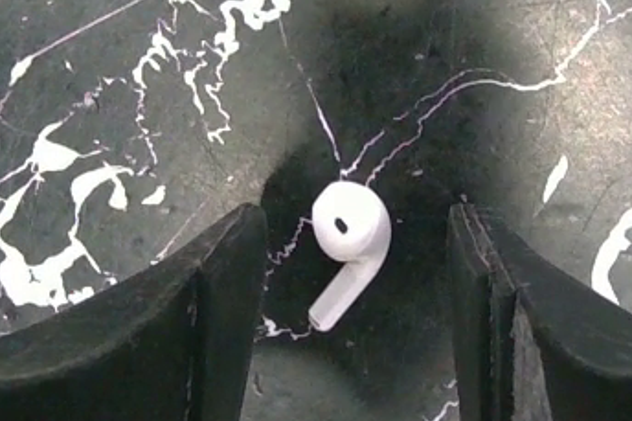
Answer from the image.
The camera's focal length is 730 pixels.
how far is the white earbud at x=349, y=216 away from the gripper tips 0.5 cm
